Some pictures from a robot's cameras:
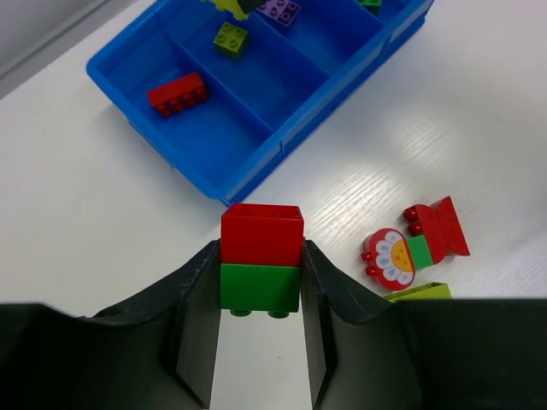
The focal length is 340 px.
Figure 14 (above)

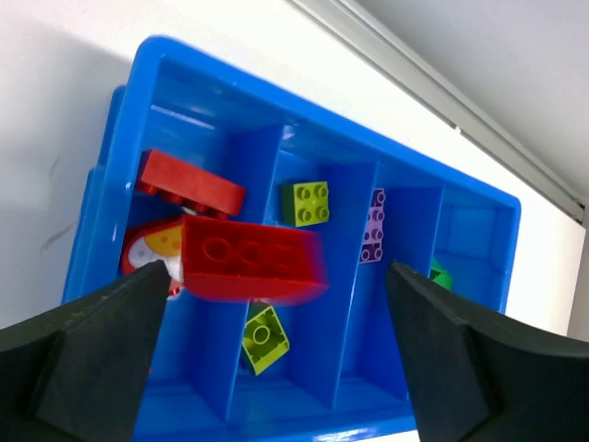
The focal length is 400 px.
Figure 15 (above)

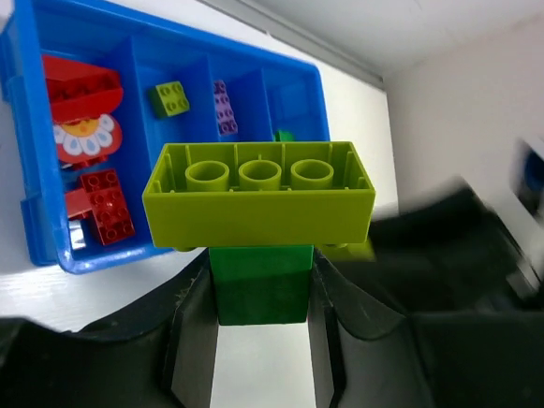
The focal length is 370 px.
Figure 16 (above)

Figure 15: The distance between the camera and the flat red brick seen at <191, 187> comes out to 23.1cm.
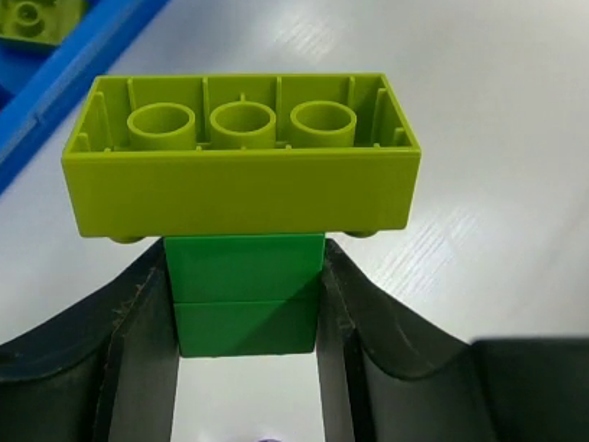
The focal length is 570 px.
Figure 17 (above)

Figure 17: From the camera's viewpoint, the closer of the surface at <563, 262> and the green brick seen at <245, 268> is the green brick seen at <245, 268>.
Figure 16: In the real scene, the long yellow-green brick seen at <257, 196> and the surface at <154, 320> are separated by 4.0cm, point to point.
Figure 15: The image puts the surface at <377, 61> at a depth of 38.3cm.
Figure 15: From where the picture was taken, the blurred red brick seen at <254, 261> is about 16.9cm away.
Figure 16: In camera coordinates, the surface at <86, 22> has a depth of 28.9cm.
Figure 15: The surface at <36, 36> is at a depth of 21.5cm.
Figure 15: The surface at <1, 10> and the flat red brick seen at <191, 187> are 13.3cm apart.
